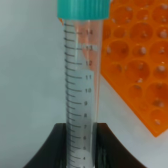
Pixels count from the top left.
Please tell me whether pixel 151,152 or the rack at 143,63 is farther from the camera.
I think the rack at 143,63.
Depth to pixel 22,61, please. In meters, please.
0.372 meters from the camera.
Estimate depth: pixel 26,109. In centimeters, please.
Approximately 34.2 centimeters.
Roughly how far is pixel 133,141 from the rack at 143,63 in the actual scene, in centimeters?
10.4 centimeters
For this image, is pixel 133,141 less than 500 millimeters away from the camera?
yep
